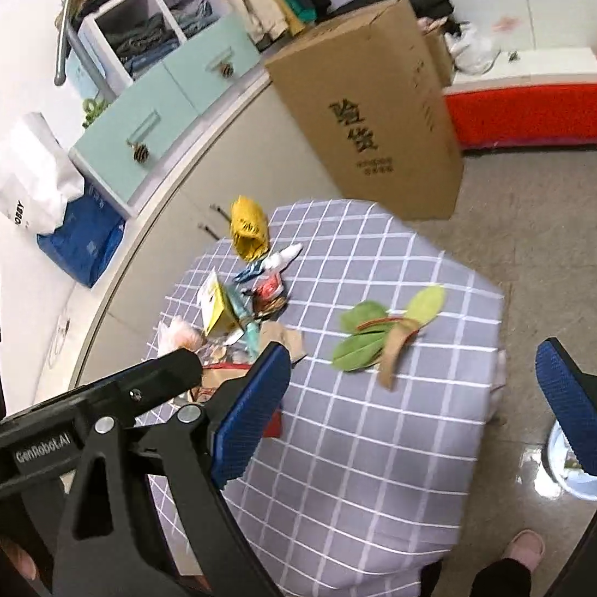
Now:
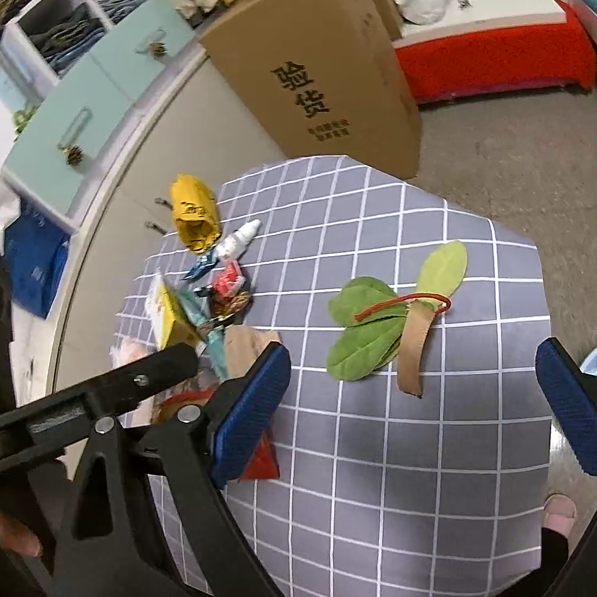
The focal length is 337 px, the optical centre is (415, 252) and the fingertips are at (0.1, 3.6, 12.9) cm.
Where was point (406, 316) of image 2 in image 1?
[389, 332]
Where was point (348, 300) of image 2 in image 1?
[355, 315]
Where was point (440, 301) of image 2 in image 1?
[416, 326]
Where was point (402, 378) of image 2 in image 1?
[380, 376]
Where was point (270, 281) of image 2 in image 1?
[303, 293]
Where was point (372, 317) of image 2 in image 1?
[369, 329]
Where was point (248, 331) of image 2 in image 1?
[280, 327]
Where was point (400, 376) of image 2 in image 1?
[380, 374]
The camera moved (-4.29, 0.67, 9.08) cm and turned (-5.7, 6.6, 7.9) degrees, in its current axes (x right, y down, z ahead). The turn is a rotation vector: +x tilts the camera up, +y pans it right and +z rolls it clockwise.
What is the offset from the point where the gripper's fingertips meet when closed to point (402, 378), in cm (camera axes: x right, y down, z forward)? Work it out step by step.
Same point in image 1: (380, 376)
Lens distortion: small
With the camera's turn undone = (380, 376) rotated by (5.7, -6.6, -7.9) degrees = (357, 347)
Disparity in x = 357 - 402 = -45 px
Pixels from centre = 357 - 415 = -58 px
Depth = (focal length * move right - pixels from centre * move ahead) / disparity = (337 * (-4.29) - (-58) * 9.08) / (-45) = (-1445.73 - (-526.64)) / (-45) = -919.09 / (-45) = 20.4 cm
Right of the camera ~ -0.9 cm
Down from the camera ~ 8.1 cm
From the fingertips = (right, down, depth) - fingertips = (-0.9, 8.1, 20.4) - (0.1, 3.6, 12.9) = (-1.0, 4.5, 7.5) cm
If I closed now, would that point be between the fingertips? no
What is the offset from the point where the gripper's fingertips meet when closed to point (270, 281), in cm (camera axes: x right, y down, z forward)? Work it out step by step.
Same point in image 1: (303, 293)
Lens distortion: small
With the camera's turn undone = (303, 293) rotated by (5.7, -6.6, -7.9) degrees = (264, 279)
Disparity in x = 264 - 270 = -6 px, too small to triangulate
Depth by eye ~ 30.0 cm
Right of the camera ~ -13.8 cm
Down from the camera ~ 2.8 cm
From the fingertips = (right, down, depth) - fingertips = (-13.8, 2.8, 30.0) - (0.1, 3.6, 12.9) = (-13.9, -0.8, 17.1) cm
If I closed now, would that point be between the fingertips? no
